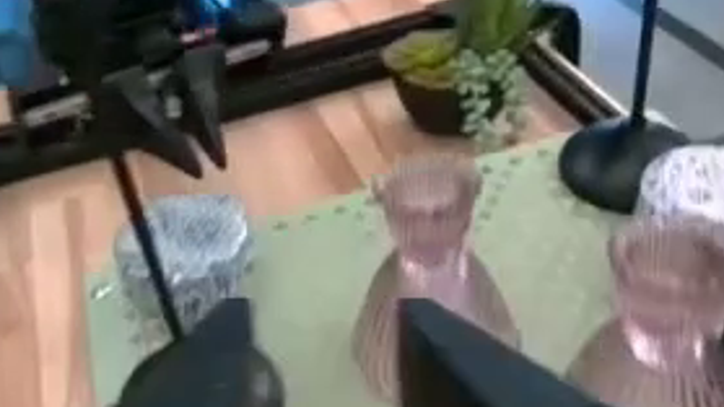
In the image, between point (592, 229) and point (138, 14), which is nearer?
point (592, 229)

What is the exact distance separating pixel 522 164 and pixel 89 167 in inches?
16.43

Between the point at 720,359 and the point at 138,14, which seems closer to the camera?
the point at 720,359

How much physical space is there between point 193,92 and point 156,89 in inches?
0.90

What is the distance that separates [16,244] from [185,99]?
224 mm

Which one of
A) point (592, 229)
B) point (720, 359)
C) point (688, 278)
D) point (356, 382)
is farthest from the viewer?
point (592, 229)

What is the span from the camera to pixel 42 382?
0.537 metres

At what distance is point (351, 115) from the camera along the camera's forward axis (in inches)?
29.64

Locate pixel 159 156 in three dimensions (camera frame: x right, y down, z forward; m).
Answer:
(-0.125, -0.029, 0.512)

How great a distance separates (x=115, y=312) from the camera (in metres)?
0.390

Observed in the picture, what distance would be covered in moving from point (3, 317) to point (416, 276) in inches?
15.10

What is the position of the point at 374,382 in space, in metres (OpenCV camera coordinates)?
(0.004, 0.073, 0.348)

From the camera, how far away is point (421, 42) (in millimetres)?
680

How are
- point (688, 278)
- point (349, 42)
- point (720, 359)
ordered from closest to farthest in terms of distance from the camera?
point (688, 278)
point (720, 359)
point (349, 42)

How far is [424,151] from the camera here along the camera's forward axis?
700mm

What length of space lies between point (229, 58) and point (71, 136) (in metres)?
0.239

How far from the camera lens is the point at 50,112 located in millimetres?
749

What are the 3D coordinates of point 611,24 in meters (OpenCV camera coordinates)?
(0.686, -0.501, 2.454)

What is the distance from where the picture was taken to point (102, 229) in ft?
2.149

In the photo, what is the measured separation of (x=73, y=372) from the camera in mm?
542

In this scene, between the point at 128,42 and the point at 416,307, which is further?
the point at 128,42

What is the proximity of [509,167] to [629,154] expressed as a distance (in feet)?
0.196

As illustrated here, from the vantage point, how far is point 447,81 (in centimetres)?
66.4
